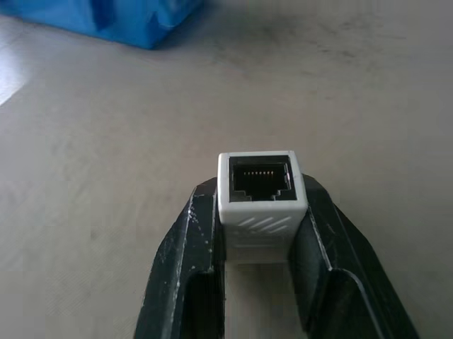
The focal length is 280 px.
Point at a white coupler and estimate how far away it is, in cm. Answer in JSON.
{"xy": [261, 215], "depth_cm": 6.9}
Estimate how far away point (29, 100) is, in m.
0.149
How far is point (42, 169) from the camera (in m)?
0.120
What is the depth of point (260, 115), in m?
0.138
